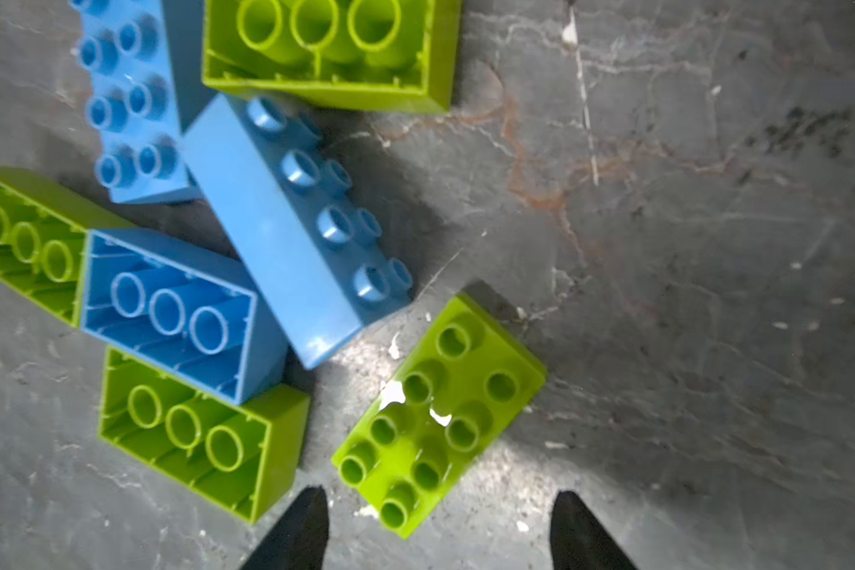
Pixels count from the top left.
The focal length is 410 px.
From the wrist camera's view, on which side of the gripper, right or left, could another object sit without sharing the green lego located at [228, 450]'s side?
=> right
From the camera's view, which of right or left makes the statement 'the blue brick located at [302, 236] lies to the ___ of the lime green studded plastic brick located at [467, 381]' true?
=> left
Passing an item from the spot of the lime green studded plastic brick located at [467, 381] to the spot of the green lego located at [228, 450], which image direction does it move: left or right?
=> left
If a waterline drawn on the image rose steadily from its bottom edge, which of the green lego located at [228, 450] or the blue brick located at [302, 236] would it reach last?
=> the blue brick
With y growing downward, would a filter keeping objects whose y is greater than the y of the blue brick located at [302, 236] keep the green lego located at [228, 450]?
=> yes
